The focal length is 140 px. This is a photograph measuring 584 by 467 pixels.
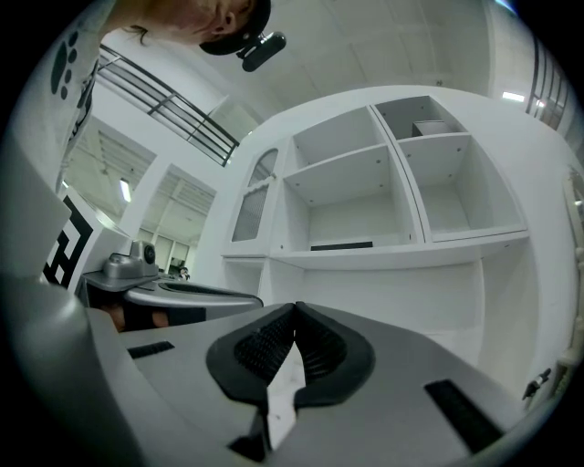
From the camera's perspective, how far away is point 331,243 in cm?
57.3

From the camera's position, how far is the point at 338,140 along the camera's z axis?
61.1cm

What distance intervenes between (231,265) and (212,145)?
2722 millimetres

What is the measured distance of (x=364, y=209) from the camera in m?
0.539

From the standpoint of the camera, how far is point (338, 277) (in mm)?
501

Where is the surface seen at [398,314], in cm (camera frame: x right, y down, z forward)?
(33.2, 25.6, 34.3)

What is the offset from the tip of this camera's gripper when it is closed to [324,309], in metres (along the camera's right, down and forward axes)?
(0.029, 0.003, -0.013)

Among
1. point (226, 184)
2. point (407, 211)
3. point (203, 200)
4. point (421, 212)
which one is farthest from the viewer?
point (203, 200)

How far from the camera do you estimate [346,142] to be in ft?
2.022

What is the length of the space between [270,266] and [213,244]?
116.1cm

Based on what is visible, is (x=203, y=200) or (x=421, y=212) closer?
(x=421, y=212)

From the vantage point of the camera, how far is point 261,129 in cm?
199.1

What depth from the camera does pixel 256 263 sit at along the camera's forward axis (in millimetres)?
450

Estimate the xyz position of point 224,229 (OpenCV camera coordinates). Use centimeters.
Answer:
(-68.1, -4.8, 125.3)

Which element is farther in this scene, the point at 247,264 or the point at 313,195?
the point at 313,195

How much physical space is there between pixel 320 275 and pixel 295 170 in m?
0.485

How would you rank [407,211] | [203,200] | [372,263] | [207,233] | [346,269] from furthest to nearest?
[203,200] > [207,233] > [346,269] > [372,263] > [407,211]

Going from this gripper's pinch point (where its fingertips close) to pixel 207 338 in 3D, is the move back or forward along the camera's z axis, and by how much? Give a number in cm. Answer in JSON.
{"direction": "back", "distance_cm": 6.0}

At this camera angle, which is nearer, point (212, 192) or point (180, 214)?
point (212, 192)

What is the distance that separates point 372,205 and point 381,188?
0.262 ft

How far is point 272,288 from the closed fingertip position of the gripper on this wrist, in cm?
33.9

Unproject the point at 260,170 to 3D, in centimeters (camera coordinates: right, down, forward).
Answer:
(-17.6, -33.5, 67.0)

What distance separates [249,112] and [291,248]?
148.04 inches

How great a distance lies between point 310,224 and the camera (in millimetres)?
666

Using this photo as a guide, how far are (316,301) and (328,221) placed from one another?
0.349m

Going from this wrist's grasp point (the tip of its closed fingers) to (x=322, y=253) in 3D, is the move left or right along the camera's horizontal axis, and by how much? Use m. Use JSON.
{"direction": "right", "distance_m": 0.075}

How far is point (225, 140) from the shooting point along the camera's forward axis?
2261mm
